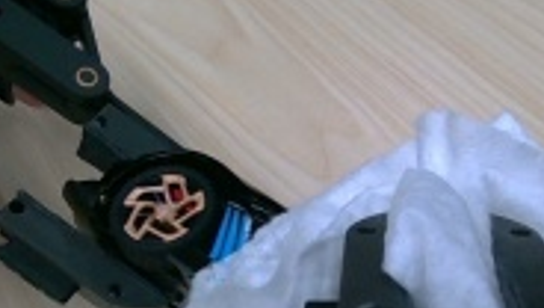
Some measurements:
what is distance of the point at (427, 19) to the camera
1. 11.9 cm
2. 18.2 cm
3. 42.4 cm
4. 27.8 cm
4. 27.8 cm
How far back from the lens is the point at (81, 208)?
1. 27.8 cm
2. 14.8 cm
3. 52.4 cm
2. 14.8 cm
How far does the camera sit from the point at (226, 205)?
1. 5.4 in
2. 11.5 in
1. 5.4 in
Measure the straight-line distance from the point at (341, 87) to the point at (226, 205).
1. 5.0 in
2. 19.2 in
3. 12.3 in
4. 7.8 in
1. 5.0 in
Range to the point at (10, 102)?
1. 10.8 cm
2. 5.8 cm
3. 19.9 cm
3. 19.9 cm
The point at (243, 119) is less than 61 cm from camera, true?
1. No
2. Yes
2. Yes
